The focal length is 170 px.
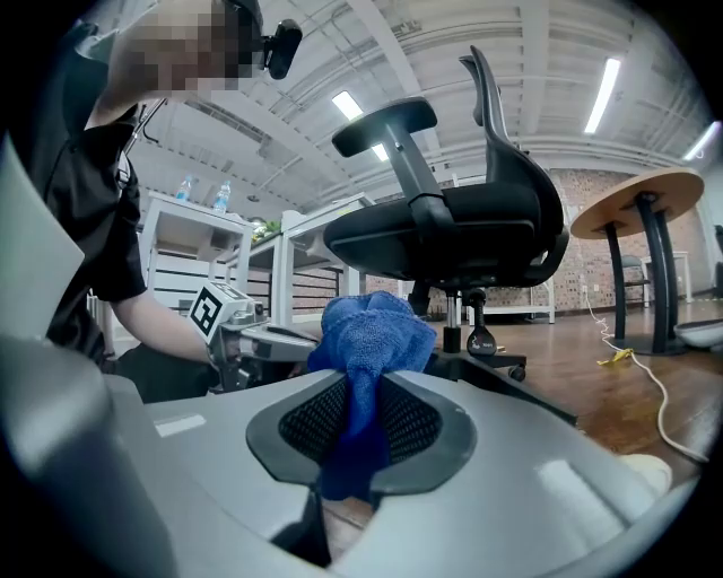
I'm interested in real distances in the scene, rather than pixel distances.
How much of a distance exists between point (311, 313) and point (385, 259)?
8.398ft

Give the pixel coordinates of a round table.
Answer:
[646, 192]

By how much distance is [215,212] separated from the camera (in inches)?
26.34

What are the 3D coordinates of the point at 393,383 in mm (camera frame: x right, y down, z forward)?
(17, 56, 87)

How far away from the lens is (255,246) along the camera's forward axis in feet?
3.752

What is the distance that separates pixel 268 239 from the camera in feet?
3.388

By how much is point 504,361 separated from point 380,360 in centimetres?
58.0

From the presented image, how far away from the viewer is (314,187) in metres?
3.591

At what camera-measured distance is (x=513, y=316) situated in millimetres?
1859

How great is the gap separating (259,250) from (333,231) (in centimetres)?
102.4

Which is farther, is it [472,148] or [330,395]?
[472,148]

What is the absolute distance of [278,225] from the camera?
3.685 ft

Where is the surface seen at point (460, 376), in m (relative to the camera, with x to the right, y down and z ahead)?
(0.250, 0.240, 0.374)

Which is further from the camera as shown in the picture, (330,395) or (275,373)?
(275,373)

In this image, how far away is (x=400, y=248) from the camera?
32.8 cm

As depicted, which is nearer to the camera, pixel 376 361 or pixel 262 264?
pixel 376 361

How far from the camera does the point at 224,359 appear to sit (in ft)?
0.579

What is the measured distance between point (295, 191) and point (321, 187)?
0.662 meters
